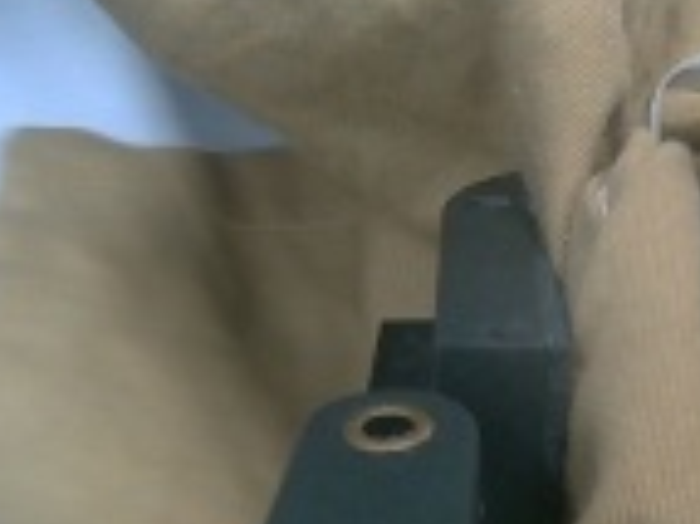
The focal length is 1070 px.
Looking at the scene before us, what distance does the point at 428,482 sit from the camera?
0.224 feet

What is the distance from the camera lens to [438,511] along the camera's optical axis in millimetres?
66

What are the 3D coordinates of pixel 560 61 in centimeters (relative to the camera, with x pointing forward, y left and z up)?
(10.4, -2.1, 2.0)

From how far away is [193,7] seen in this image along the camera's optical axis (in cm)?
13.5

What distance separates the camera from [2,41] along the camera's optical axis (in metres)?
0.21

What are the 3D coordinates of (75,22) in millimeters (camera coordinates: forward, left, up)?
(216, 51, 46)

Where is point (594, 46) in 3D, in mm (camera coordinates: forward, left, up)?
(104, -24, 21)

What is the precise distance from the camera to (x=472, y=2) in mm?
115

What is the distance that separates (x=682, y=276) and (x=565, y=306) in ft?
0.03

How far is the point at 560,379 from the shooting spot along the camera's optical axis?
8.2 centimetres

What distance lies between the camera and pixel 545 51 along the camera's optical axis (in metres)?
0.10

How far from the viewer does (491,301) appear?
0.292 feet

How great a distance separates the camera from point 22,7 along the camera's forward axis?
0.22m
